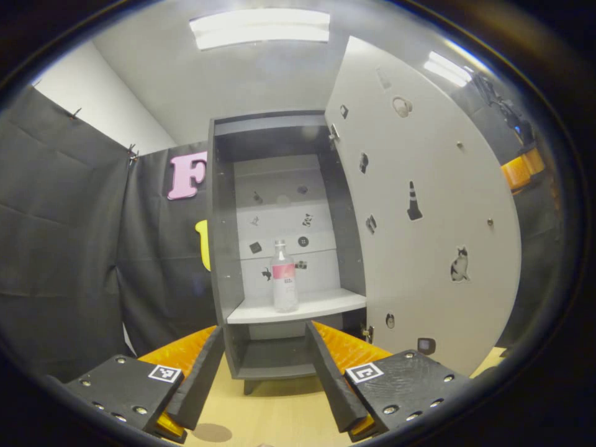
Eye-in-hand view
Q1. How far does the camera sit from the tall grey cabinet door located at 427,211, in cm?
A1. 22.9 centimeters.

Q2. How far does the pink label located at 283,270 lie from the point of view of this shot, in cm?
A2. 46.2 centimeters.

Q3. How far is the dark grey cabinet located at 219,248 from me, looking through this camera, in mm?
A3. 454 millimeters.

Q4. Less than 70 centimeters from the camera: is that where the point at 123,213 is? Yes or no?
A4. No.

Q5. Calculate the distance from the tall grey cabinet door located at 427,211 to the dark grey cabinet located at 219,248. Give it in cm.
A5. 44.1 centimeters.

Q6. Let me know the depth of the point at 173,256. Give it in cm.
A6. 82.6 centimeters.

